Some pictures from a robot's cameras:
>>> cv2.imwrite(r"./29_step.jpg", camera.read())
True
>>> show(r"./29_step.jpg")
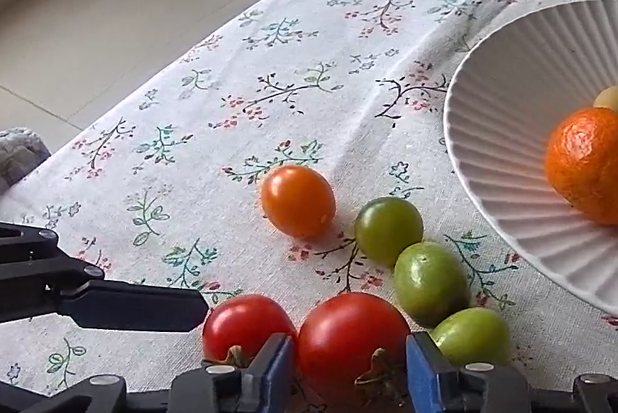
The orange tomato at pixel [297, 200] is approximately 0.037 m in width.
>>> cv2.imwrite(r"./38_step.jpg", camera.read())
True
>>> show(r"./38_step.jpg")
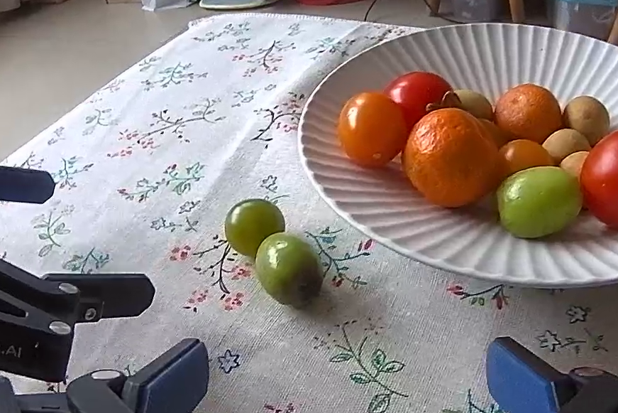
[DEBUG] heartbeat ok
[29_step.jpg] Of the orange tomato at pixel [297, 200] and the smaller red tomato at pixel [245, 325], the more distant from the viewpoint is the orange tomato.
